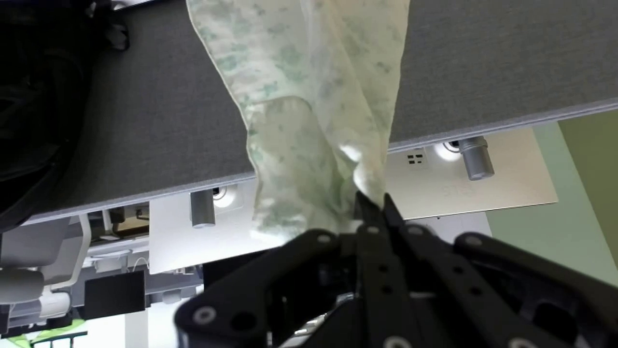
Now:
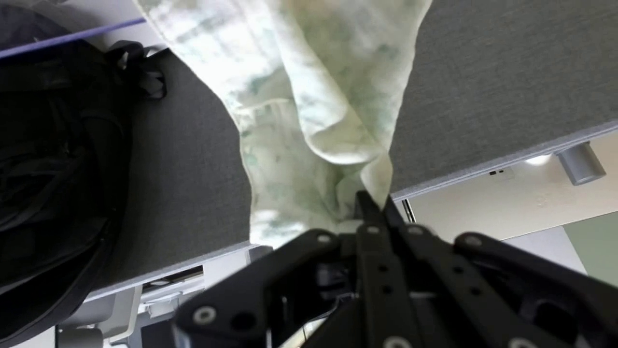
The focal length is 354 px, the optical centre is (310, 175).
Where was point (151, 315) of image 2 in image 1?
[98, 270]
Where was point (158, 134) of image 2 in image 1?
[116, 82]
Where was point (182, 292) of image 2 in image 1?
[132, 250]
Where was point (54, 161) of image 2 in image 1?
[15, 90]
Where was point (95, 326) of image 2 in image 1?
[38, 270]
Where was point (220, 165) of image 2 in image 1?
[169, 118]
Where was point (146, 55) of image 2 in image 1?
[113, 8]
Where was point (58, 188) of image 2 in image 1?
[16, 113]
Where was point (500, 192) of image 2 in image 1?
[415, 178]
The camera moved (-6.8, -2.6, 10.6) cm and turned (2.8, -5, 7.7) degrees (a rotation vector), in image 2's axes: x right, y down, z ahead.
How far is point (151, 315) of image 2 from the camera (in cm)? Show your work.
Match in image 1: (98, 270)
Lens distortion: small
With the camera's turn undone = (98, 270) rotated by (-2.8, 5, -7.7) degrees = (150, 309)
Disparity in y = 309 - 315 = -6 px, too small to triangulate
Estimated depth ≈ 360.3 cm
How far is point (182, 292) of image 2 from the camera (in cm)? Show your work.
Match in image 1: (132, 250)
Lens distortion: small
With the camera's turn undone = (132, 250) rotated by (-2.8, 5, -7.7) degrees = (179, 286)
Disparity in y = 286 - 292 = -6 px, too small to triangulate
Estimated depth ≈ 343.8 cm
